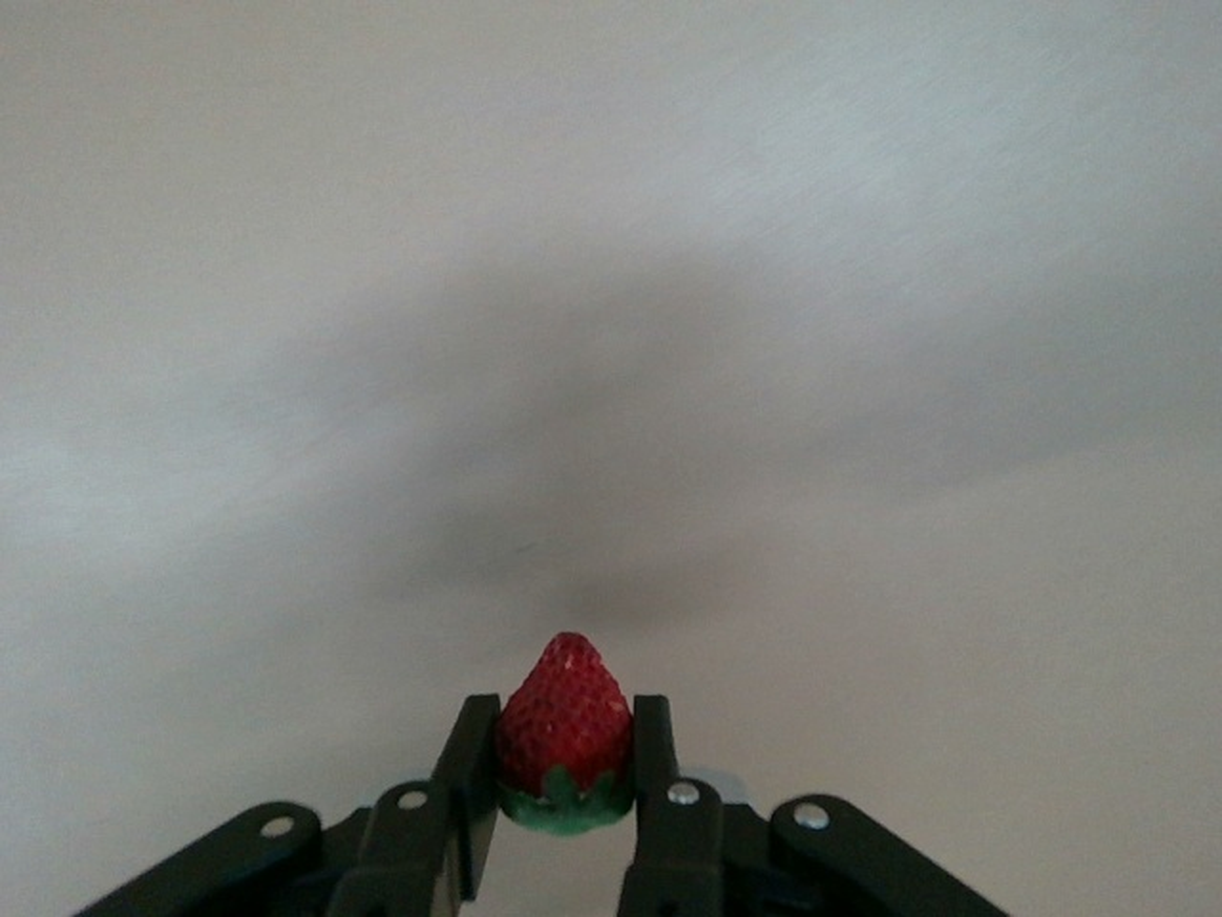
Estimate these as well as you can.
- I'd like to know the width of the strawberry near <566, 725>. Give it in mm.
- 26 millimeters.
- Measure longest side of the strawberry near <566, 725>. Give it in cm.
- 3.9 centimeters.
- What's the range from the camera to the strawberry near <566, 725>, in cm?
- 13.9 centimeters.
